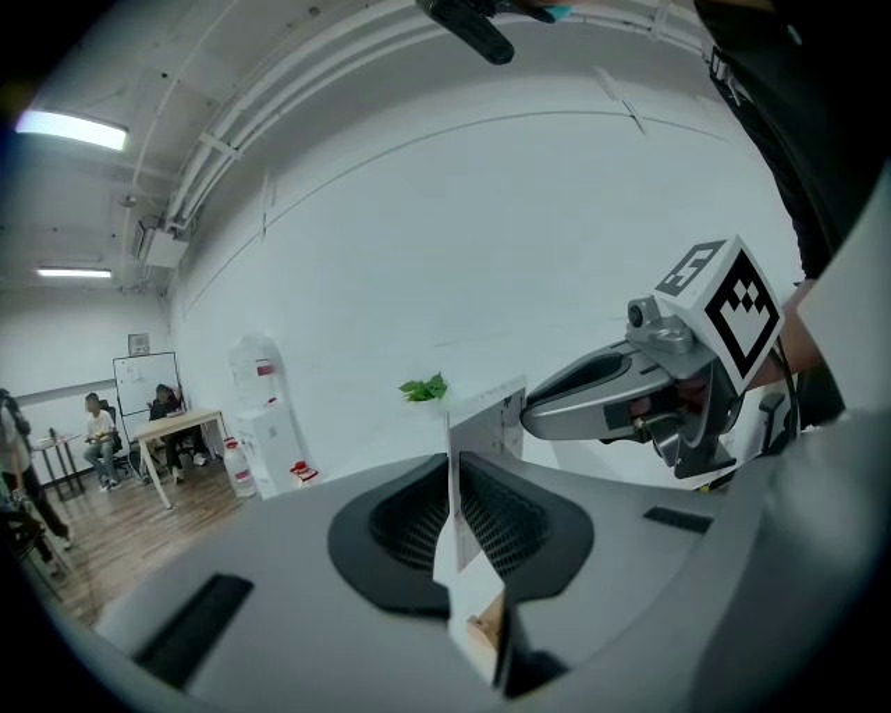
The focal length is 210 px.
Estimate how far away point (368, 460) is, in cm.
57.1
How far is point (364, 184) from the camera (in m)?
0.85
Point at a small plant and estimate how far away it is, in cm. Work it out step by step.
Location: (428, 390)
Edge pixels: (405, 394), (446, 384)
Span in the image = √((446 − 405)² + (394 − 384)²) = 42 px
Actual span ≈ 16.9 cm
Distance from the camera = focal length × actual span ÷ span in the image = 210 × 16.9 ÷ 42 = 84.5 cm
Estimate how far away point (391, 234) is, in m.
0.85
